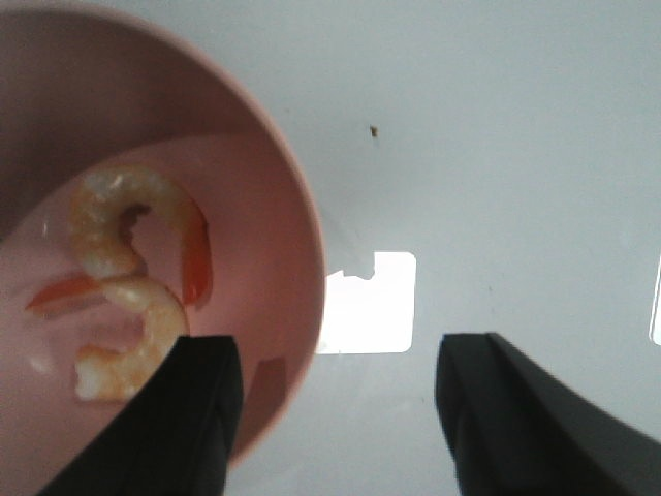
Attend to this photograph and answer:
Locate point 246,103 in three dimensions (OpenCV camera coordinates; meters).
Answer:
(-0.023, -0.037, 0.142)

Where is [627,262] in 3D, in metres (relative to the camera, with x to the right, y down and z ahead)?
(0.126, 0.011, 0.216)

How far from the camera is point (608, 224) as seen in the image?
0.21 meters

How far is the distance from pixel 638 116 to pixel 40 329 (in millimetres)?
242

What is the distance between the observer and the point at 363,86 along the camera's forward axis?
191 mm

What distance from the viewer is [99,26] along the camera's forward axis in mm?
126

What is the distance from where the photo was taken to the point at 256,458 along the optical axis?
21.2 centimetres

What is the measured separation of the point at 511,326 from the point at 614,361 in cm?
5.0

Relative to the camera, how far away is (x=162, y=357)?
7.14 inches

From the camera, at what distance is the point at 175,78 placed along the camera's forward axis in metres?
0.14

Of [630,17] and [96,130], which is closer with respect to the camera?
[96,130]

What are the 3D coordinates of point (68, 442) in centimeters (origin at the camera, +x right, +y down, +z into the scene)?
(-8.3, 6.6, 16.5)

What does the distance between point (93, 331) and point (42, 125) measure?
0.07m

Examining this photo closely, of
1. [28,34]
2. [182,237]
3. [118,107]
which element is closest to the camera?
[28,34]

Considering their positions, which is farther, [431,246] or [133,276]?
[431,246]

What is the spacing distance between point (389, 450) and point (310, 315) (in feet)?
0.34

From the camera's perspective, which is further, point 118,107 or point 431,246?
point 431,246

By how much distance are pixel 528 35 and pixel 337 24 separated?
7.4 centimetres

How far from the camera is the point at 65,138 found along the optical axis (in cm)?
16.7

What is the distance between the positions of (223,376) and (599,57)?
0.19 meters

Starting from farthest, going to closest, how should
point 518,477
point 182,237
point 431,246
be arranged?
point 431,246, point 182,237, point 518,477

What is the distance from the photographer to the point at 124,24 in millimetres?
125

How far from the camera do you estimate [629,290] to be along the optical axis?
0.716 ft
